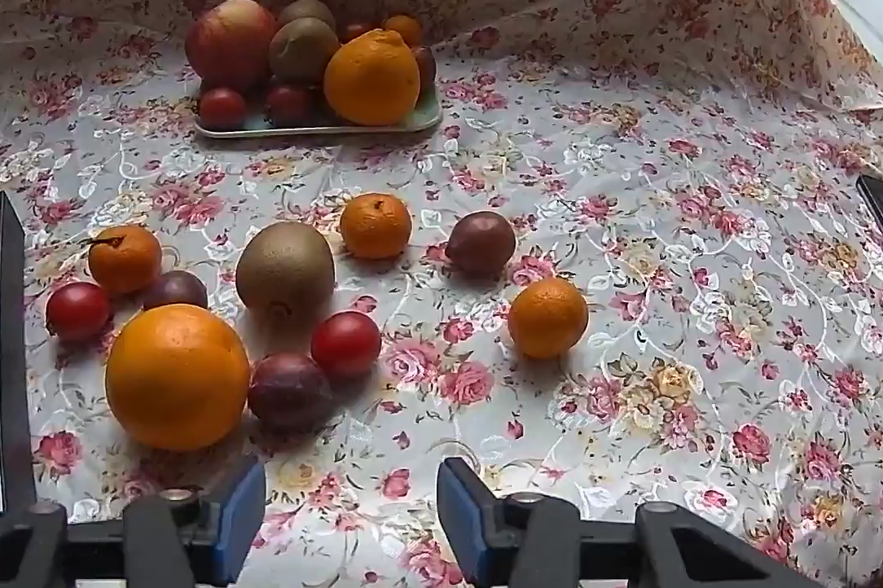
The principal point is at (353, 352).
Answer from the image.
Determine the vector, in millimetres, from the camera's origin to the kiwi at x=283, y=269, with components along x right, y down, z forward. Answer: -36, -25, 294
Camera-frame coordinates of the apple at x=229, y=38 (x right, y down, z forward), in millimetres? Answer: -93, -204, 398
